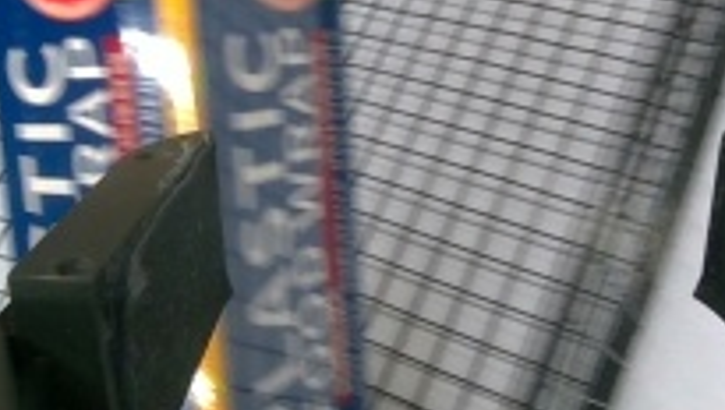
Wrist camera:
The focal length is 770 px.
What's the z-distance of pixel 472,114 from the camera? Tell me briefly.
Roughly 10.6 inches.
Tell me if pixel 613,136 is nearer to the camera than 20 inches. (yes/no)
yes
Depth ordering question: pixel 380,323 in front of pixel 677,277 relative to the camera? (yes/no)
no
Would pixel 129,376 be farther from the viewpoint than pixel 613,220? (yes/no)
no
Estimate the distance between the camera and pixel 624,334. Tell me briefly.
Approximately 9.0 inches.
